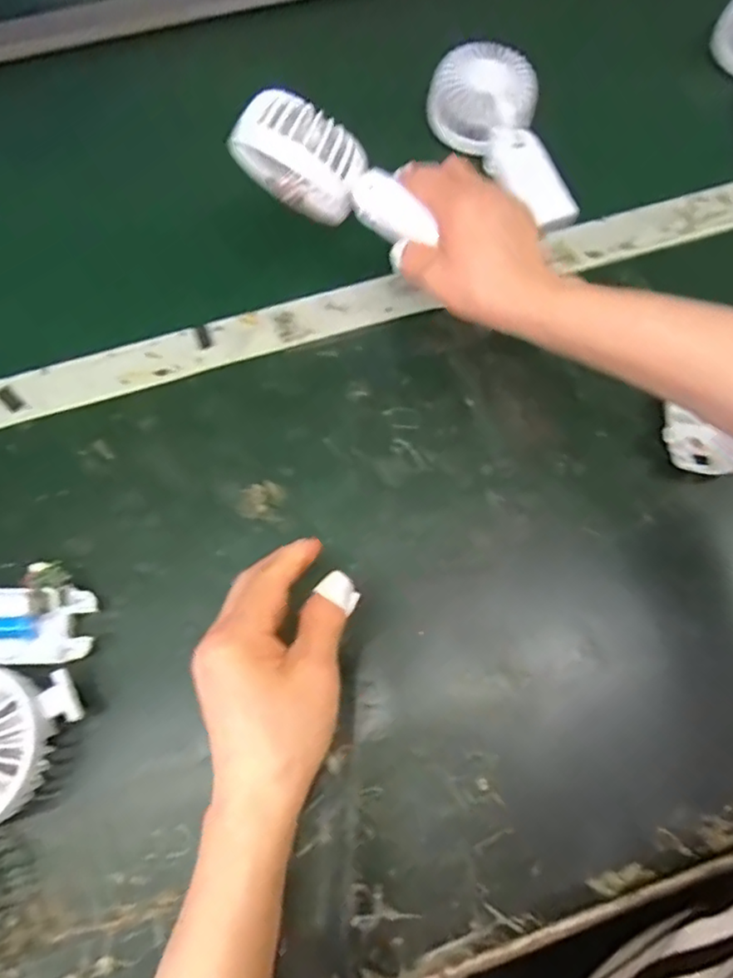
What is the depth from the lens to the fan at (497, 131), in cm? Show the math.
Opposite edges: (479, 40), (541, 229)
True span across the line of sight: about 16.7 cm
Apparent span = sqrt((541 - 479)^2 + (229 - 40)^2) = 199 px
Focal length: about 600 px
Depth = focal length * true span / apparent span = 600 * 16.7 / 199 = 50.4 cm
